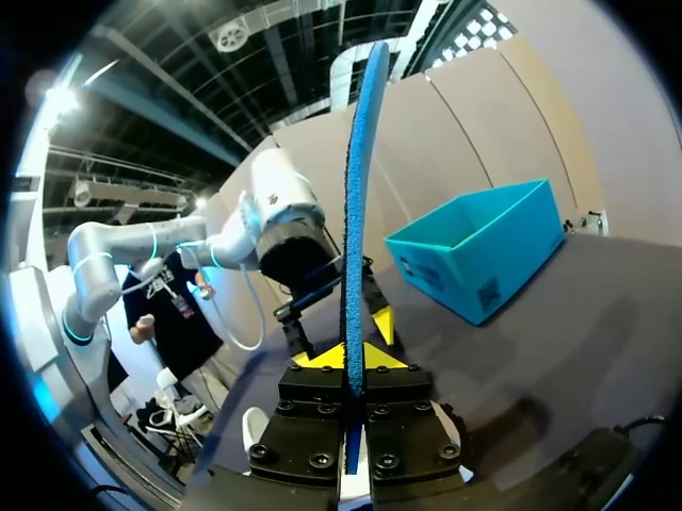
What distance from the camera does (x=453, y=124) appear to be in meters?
1.50

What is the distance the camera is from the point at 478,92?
1.28m

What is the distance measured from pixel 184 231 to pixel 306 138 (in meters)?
1.31

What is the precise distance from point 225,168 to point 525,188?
660.7 centimetres

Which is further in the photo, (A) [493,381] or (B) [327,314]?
(B) [327,314]

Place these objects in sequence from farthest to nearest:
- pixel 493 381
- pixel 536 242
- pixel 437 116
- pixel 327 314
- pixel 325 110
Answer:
pixel 325 110 → pixel 437 116 → pixel 327 314 → pixel 536 242 → pixel 493 381

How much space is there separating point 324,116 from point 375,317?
1829 millimetres

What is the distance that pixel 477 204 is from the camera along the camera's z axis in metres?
0.58

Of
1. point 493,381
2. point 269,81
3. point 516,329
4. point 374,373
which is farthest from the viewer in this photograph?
point 269,81

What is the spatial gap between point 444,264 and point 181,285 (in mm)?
1201

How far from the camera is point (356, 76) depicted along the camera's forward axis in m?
4.27

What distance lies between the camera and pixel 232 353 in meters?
1.01

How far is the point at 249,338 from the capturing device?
1.76 meters

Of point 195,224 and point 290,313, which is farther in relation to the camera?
point 195,224

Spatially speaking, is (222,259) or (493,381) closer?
(493,381)

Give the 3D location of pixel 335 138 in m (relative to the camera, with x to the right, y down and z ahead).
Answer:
(-0.169, -0.975, 1.587)

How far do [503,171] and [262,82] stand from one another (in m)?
4.82

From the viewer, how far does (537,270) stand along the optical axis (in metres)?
0.32

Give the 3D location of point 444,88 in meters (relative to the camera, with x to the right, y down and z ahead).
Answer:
(0.753, -1.473, 1.378)

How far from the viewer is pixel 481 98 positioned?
1.30m

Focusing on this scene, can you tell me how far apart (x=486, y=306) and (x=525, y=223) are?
0.532 ft

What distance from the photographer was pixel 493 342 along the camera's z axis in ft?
0.87

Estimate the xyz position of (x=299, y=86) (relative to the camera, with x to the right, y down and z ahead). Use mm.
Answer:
(-1351, -4196, 4045)
